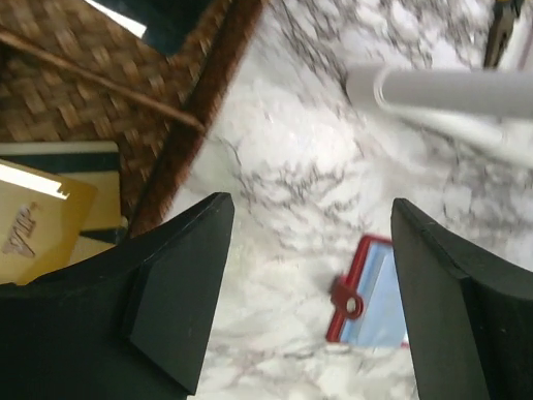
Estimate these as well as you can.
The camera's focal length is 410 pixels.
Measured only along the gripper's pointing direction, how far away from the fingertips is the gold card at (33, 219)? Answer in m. 0.039 m.
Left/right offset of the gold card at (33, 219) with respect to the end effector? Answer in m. Left 0.162 m.
